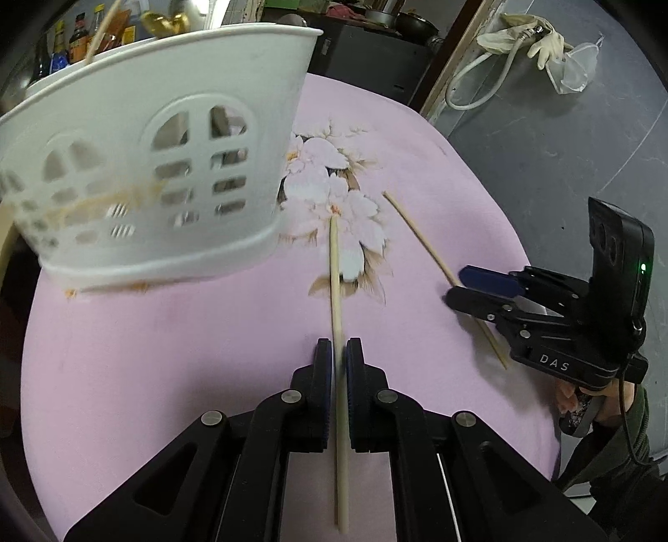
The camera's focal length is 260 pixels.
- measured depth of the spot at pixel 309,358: 137 mm
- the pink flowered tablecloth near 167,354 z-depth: 114 mm
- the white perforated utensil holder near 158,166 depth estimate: 74 mm
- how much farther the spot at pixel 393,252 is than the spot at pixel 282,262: 37 mm
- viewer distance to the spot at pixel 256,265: 157 mm
